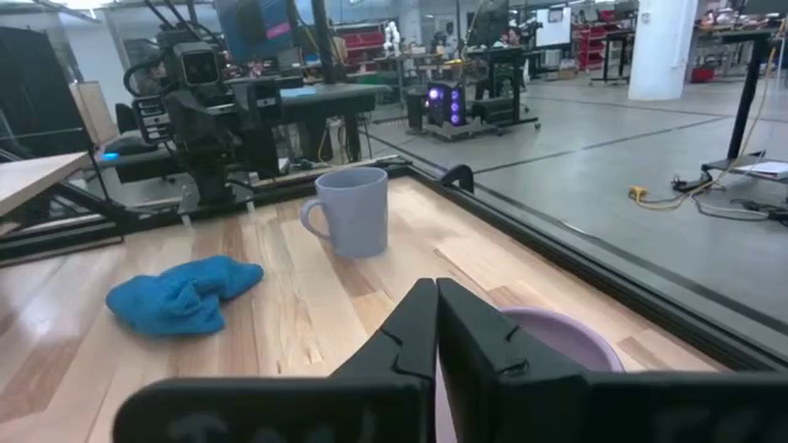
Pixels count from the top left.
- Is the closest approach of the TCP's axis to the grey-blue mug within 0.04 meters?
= No
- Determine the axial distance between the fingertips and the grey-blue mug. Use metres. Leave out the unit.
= 0.347
